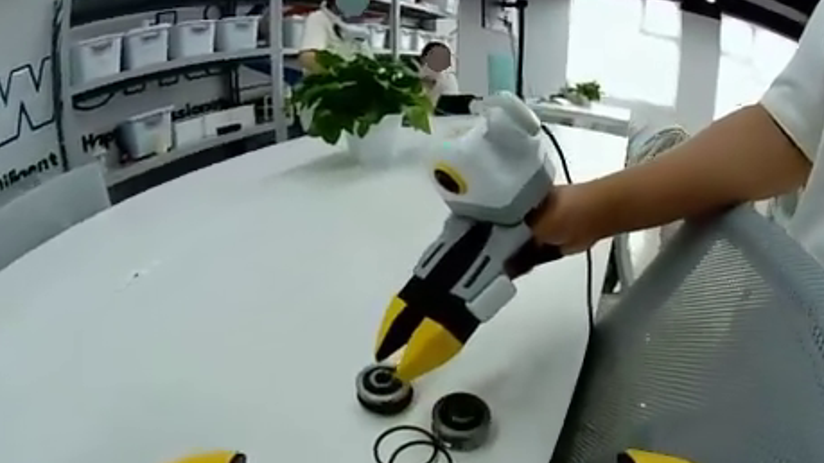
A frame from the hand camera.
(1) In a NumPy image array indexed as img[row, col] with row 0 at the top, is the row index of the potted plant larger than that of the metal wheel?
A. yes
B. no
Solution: B. no
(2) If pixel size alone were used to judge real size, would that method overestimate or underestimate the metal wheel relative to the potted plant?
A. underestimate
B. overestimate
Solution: B. overestimate
